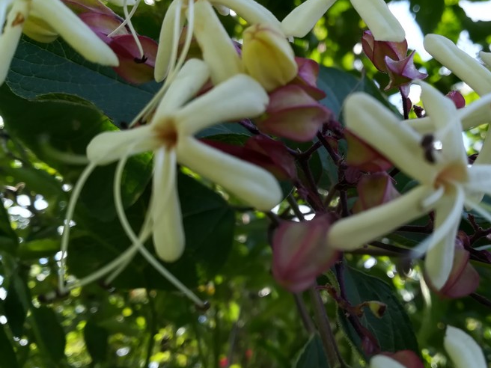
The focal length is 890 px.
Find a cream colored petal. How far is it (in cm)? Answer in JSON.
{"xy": [166, 208], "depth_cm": 9.9}
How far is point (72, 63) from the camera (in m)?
0.152
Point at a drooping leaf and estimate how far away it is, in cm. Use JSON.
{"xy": [382, 326], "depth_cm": 14.6}
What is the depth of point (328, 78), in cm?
19.8
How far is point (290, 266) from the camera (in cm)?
10.0
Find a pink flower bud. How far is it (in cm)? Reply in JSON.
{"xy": [302, 253], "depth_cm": 10.0}
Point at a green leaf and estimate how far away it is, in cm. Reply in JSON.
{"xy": [75, 80], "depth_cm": 14.9}
